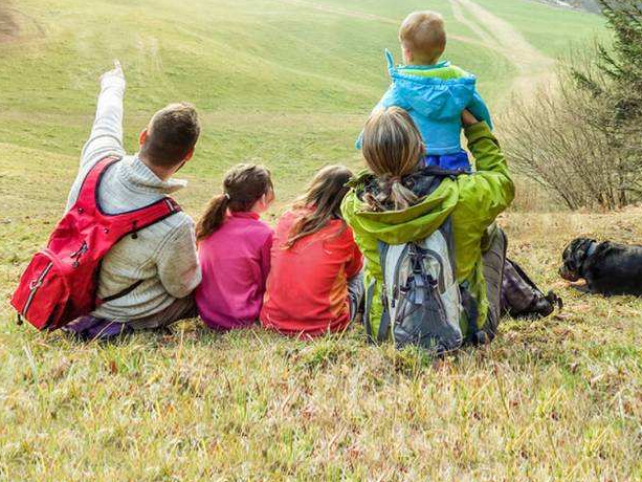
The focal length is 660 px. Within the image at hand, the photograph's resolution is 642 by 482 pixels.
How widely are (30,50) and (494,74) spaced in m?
38.4

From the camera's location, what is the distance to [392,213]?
3.99 metres

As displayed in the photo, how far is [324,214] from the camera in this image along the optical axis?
204 inches

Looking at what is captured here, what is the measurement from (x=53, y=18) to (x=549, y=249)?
164 feet

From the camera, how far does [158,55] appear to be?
157 ft

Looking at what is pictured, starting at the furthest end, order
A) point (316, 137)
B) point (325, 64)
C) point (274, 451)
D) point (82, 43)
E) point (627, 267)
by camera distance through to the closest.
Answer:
1. point (325, 64)
2. point (82, 43)
3. point (316, 137)
4. point (627, 267)
5. point (274, 451)

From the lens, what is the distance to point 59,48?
45.1 metres

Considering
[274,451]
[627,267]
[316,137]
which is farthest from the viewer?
[316,137]

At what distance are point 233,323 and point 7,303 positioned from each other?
11.0 feet

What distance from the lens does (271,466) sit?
2.66 meters

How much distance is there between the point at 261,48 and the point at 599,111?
43828 mm

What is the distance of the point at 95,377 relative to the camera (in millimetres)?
3586

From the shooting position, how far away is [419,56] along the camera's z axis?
16.4 feet

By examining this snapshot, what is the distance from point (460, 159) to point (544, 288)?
3.51 meters

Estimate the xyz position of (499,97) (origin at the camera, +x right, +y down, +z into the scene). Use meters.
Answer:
(13.40, -10.76, 49.78)

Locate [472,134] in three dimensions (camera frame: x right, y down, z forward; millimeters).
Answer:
(1067, -747, 4650)

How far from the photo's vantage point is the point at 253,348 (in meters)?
4.26

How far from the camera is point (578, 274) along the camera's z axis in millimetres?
7715

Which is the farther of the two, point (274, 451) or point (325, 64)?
point (325, 64)

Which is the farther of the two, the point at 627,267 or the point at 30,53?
the point at 30,53

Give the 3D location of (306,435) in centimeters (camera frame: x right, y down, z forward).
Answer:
(-6, 85, 290)

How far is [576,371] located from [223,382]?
1.97 meters

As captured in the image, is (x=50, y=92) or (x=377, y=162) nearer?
(x=377, y=162)
